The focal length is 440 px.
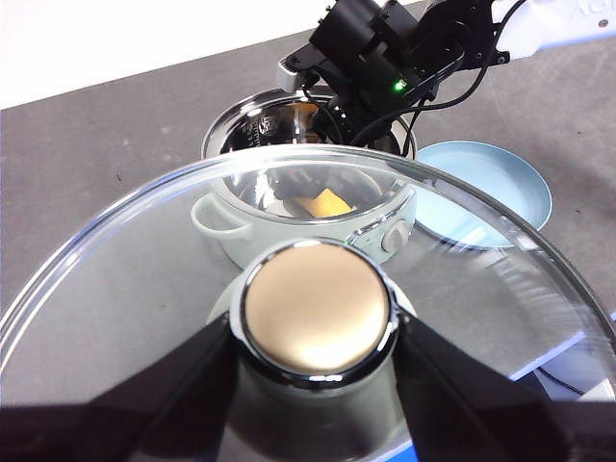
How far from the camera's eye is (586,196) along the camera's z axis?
0.61 metres

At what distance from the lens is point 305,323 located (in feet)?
0.32

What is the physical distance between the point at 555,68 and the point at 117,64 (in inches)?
32.08

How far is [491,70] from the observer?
0.82 metres

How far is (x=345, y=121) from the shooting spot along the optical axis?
1.464 ft

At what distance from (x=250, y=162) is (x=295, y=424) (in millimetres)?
128

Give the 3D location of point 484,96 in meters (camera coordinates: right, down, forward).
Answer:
(0.295, -0.235, 0.766)

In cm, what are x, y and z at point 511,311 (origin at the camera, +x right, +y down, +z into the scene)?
(22.1, 9.0, 49.5)

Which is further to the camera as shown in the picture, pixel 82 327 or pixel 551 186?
pixel 551 186

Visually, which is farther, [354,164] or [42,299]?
[354,164]

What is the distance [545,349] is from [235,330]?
1.491 feet

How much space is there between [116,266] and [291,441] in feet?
1.40

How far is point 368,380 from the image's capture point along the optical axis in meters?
0.10

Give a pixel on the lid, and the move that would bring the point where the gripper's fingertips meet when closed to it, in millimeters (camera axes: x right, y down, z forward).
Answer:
(125, 251), offset (-200, -5, 329)

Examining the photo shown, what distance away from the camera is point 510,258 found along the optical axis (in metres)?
0.18

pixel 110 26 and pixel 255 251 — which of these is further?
pixel 110 26

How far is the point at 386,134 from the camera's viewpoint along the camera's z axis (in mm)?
471

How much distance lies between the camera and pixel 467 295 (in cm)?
51.5
